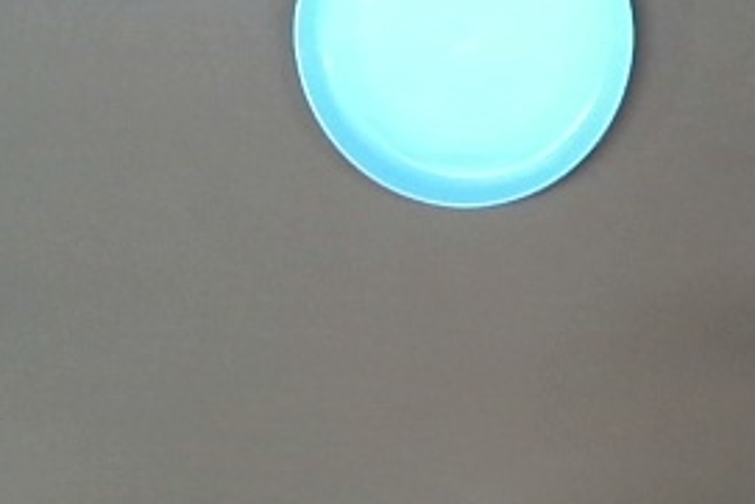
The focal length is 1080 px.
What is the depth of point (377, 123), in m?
0.61
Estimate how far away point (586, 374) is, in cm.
63.4
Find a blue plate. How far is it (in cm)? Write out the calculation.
Location: (463, 23)
Endpoints: (296, 34), (631, 34)
Apparent size = 631 - 296 = 335 px
True size ≈ 18.2 cm
Distance from the camera = focal length · true size / apparent size = 1080 · 18.2 / 335 = 58.7 cm
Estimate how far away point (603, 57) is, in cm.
58.5
